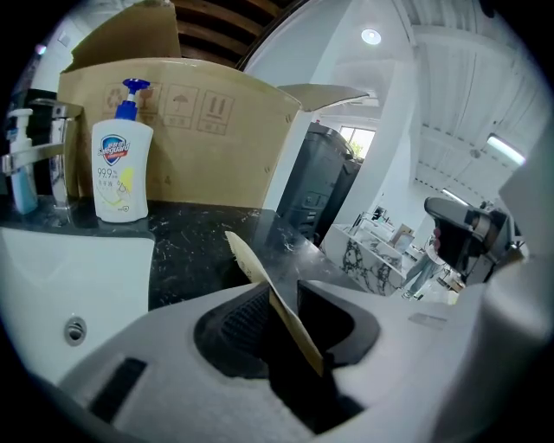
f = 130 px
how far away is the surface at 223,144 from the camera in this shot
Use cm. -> 21.4 centimetres
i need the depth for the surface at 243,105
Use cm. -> 18.1 centimetres
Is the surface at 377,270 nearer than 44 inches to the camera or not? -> yes
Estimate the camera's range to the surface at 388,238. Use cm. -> 120.9 centimetres
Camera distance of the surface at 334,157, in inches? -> 34.6 inches
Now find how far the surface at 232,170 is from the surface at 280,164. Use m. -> 0.352 metres
